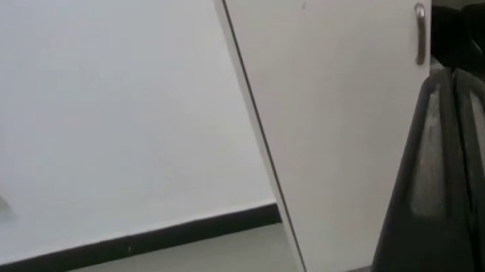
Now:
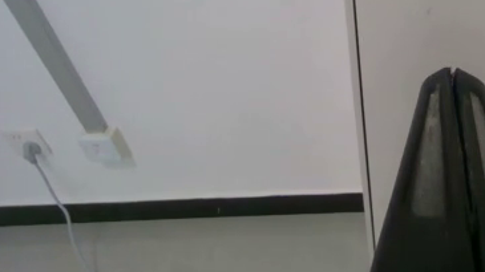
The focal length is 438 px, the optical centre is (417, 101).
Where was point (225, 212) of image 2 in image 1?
[136, 250]
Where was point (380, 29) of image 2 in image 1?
[258, 30]
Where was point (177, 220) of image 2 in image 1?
[81, 269]
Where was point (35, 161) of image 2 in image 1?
out of view
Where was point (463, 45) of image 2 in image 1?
[345, 36]
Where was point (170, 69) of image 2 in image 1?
[42, 105]
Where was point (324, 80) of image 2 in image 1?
[222, 92]
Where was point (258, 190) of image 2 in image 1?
[170, 219]
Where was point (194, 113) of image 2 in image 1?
[80, 148]
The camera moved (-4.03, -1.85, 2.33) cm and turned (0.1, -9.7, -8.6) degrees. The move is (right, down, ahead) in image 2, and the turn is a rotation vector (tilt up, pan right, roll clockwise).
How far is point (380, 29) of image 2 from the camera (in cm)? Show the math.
Same point in image 1: (258, 30)
Lens distortion: small
Without the rotation = (258, 30) rotated by (-0.1, 9.7, 8.6) degrees = (349, 17)
Parallax in x = 349 - 380 = -31 px
Pixels from centre = 349 - 417 = -68 px
Depth = (focal length * move right - pixels from centre * move ahead) / parallax = (438 * (-4.03) - (-68) * 2.33) / (-31) = (-1765.14 - (-158.44)) / (-31) = -1606.7 / (-31) = 51.8 cm
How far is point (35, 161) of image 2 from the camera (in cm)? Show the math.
Same point in image 1: out of view, so can't triangulate
Estimated depth: about 98.2 cm
